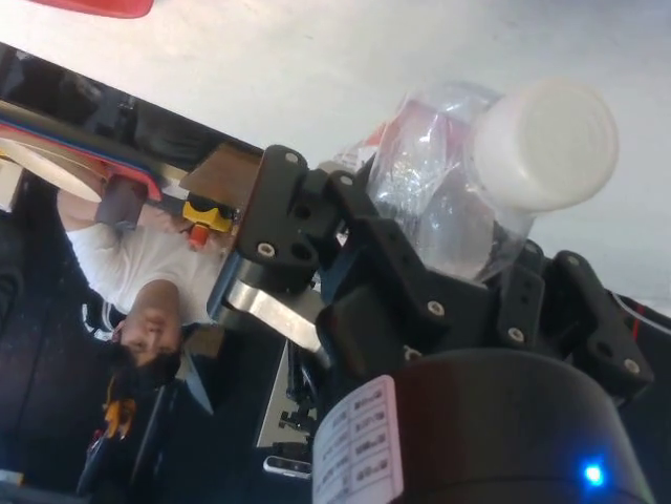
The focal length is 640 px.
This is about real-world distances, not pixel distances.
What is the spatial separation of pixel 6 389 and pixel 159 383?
121.85 inches

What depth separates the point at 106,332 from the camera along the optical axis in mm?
2219

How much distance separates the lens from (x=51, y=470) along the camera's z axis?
444.1 centimetres

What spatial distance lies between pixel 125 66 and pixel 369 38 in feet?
0.891

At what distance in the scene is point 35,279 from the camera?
14.302 feet

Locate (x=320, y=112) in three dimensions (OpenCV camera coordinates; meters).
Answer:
(-0.014, -0.127, 0.541)

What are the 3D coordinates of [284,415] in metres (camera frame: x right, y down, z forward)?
(-0.095, 0.274, 1.154)

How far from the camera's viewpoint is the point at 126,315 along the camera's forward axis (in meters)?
2.036

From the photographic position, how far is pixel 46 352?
14.510 feet

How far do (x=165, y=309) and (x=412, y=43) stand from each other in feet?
5.139

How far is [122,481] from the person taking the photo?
4.839 meters

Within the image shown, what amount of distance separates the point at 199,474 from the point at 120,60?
148.18 inches

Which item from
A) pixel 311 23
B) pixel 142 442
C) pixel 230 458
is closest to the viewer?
pixel 311 23

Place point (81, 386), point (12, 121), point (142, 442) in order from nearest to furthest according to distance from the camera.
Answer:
point (12, 121)
point (81, 386)
point (142, 442)

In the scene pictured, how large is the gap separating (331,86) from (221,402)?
3.413 m

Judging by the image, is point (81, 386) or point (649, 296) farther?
point (81, 386)

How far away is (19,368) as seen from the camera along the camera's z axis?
4.373 meters

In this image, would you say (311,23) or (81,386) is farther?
(81,386)

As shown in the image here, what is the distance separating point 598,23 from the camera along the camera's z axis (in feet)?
1.050

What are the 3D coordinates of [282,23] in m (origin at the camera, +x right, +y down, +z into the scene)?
(-0.035, -0.154, 0.412)

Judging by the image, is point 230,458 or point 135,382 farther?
point 230,458

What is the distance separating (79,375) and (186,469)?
104.0 cm

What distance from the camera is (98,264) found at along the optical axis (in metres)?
1.846
